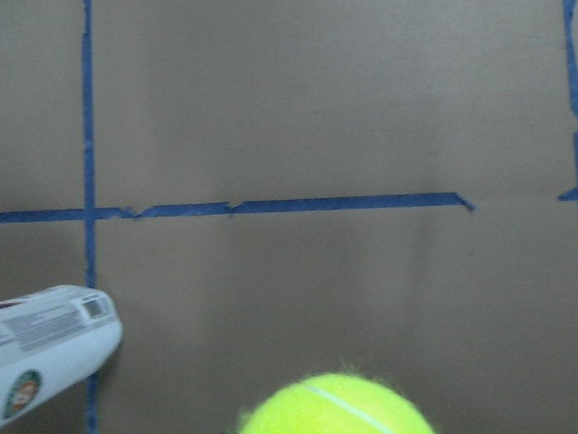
Input: What's the distance from my viewpoint to the point at (258,184) (cm)? Tell me briefly.
Output: 38.2 centimetres or so.
Input: Between the tennis ball @ (338,412) and the holder @ (37,353), what's the distance (cm)? Tell me briefly.
Output: Around 23.9 centimetres.
Input: the depth at the point at (501,419) (cm)? Tell me briefly.
Output: Roughly 34.4 centimetres.
Input: From the camera's point of view, is the holder @ (37,353) or the tennis ball @ (338,412) farther away? Answer in a sentence.
Output: The farther one is the holder.
Input: distance camera the point at (249,87)
In cm, please. Answer in a sentence.
Output: The depth is 39.0 centimetres.
Input: How far is the point at (25,160) from where the picture was taken (cm)? Answer in a sentence.
Output: Its depth is about 42.5 centimetres.
Input: If I'm looking through this camera, how far away is the point at (229,363) (cm)? Answer in a sentence.
Output: I'd estimate 38.7 centimetres.
Input: depth from camera for the point at (116,72)
In cm, please. Tell me briefly.
Output: 41.9 centimetres or so.
